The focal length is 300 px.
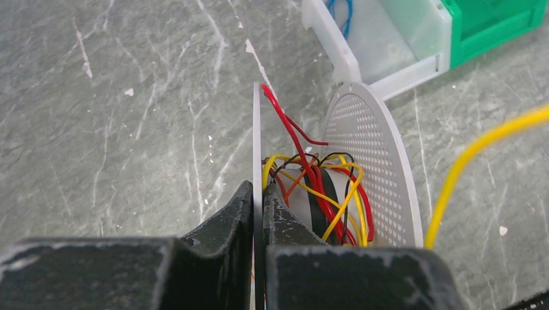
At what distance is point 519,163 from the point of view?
352 mm

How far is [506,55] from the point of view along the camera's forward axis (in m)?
0.38

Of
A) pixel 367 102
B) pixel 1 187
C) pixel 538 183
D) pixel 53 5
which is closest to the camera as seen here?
pixel 367 102

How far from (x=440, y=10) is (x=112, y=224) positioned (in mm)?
462

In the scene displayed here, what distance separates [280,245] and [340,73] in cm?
31.8

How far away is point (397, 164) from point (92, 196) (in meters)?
0.40

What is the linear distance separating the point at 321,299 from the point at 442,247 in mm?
379

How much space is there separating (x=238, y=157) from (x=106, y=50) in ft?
0.84

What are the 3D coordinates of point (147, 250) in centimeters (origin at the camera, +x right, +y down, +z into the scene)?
(-1.5, 1.1, 3.4)

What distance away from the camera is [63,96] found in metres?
0.42

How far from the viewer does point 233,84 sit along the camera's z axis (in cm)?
40.0

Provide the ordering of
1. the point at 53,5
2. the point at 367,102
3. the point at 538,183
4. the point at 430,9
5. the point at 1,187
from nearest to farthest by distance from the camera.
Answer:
the point at 367,102 < the point at 430,9 < the point at 538,183 < the point at 1,187 < the point at 53,5

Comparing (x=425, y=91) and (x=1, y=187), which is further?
(x=1, y=187)

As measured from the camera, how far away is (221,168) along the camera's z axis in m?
0.38

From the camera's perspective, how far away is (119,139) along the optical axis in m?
0.40

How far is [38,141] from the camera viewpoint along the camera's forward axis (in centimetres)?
41.0

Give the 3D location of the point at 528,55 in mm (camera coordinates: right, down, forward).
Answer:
(325, -128, 373)

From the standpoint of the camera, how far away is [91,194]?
1.282 ft

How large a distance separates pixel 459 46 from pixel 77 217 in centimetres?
51.6

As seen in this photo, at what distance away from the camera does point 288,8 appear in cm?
41.2

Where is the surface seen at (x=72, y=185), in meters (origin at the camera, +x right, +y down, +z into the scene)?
(-0.272, 0.041, 0.395)

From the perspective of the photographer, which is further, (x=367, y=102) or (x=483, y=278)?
(x=483, y=278)

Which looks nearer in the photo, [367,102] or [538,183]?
[367,102]
